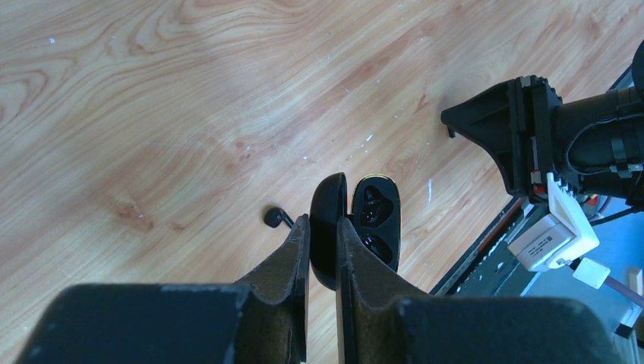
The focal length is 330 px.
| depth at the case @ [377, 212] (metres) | 0.15 |
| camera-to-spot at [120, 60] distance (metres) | 0.21 |
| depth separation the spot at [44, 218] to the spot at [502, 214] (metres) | 0.24 |
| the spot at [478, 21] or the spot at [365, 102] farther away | spot at [478, 21] |
